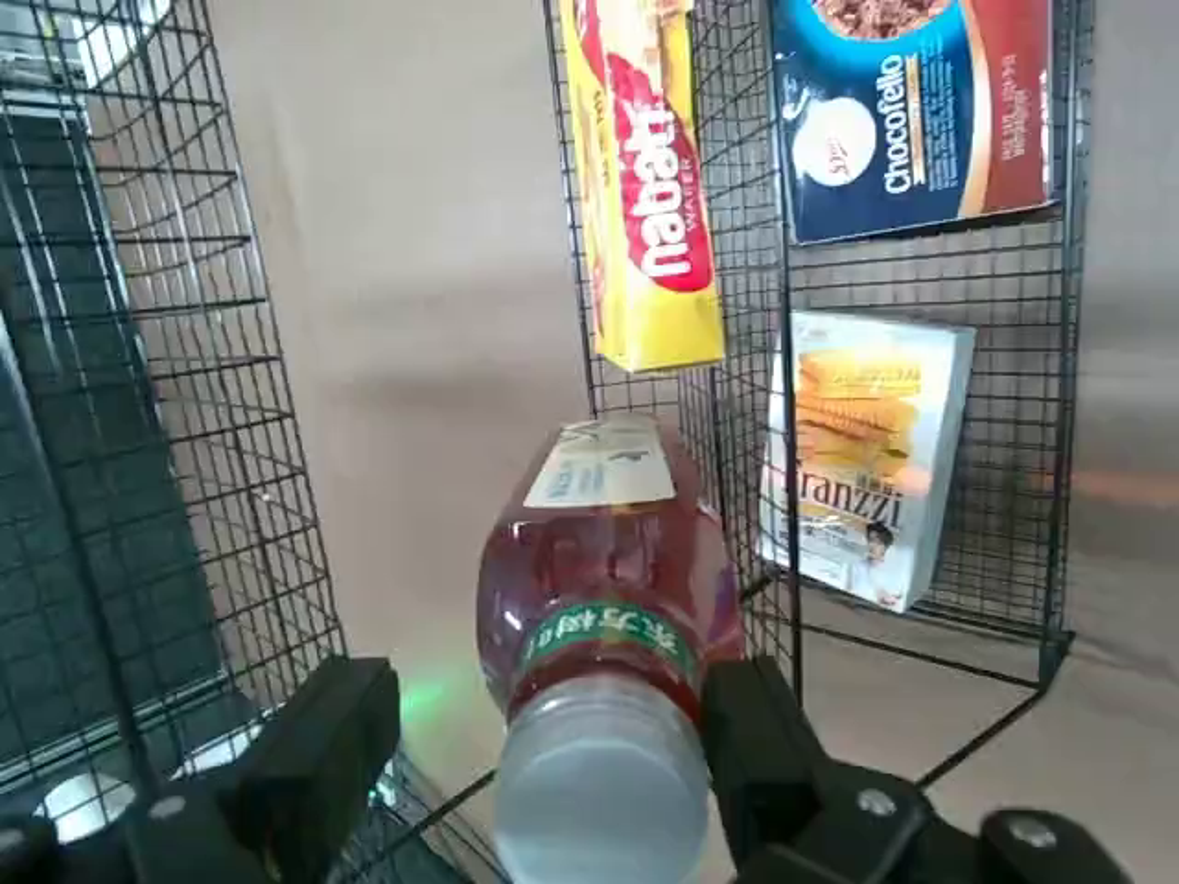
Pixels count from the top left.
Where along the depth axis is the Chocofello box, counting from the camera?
0.32 m
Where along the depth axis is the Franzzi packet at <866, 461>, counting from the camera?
0.39 m
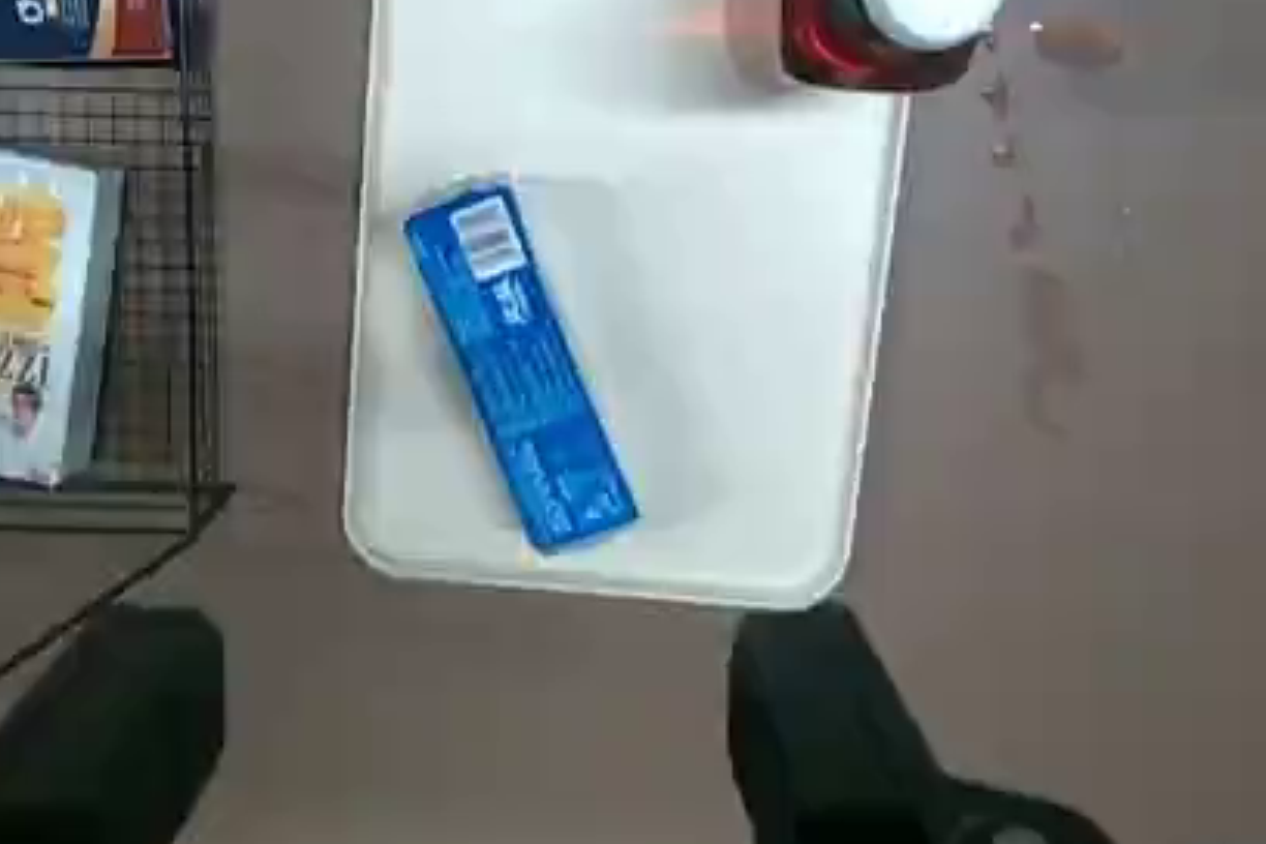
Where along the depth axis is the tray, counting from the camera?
0.59 m
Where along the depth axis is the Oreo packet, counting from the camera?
0.56 m
